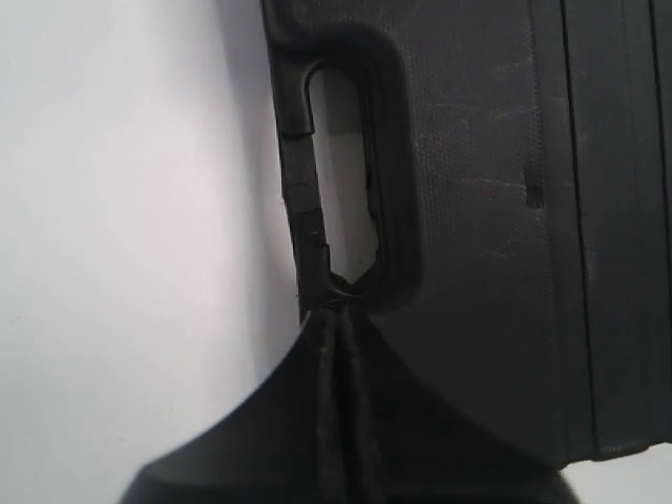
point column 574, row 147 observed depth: 8.1 in
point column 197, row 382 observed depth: 10.0 in
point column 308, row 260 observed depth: 8.5 in
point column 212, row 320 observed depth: 9.9 in
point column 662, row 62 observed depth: 8.1 in
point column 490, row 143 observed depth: 7.9 in
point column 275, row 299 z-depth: 10.0 in
